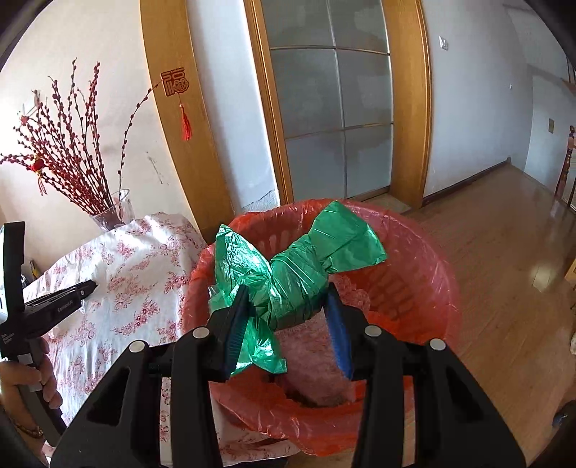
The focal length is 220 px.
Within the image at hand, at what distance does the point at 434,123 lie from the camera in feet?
3.429

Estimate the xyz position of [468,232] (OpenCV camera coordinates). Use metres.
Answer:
(1.234, -0.012, 1.140)

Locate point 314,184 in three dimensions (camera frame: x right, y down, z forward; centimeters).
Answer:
(16.7, -30.2, 134.2)

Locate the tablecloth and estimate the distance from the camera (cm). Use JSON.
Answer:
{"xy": [136, 288], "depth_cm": 24.1}

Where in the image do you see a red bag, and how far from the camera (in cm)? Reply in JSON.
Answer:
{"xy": [425, 288], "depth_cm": 20.9}

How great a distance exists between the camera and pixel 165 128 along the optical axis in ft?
1.972

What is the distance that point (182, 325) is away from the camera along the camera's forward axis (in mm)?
192

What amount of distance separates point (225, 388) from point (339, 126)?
1.338m

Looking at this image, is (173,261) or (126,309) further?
(173,261)

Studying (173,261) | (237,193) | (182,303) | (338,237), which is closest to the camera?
(338,237)

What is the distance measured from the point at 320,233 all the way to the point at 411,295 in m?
0.197

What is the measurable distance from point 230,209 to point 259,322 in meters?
0.792

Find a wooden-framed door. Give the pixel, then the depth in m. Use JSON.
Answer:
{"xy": [334, 107], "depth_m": 1.104}

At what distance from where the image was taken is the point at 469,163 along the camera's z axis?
1.436 meters

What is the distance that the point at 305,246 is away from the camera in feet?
0.400

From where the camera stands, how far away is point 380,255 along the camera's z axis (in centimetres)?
11.7

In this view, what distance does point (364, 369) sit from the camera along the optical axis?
6.2cm

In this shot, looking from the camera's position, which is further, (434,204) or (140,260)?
(434,204)

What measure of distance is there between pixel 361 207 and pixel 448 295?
163 millimetres

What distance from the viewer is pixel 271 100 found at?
68.8 cm

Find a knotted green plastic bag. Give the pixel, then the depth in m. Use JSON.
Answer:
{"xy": [288, 273], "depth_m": 0.113}
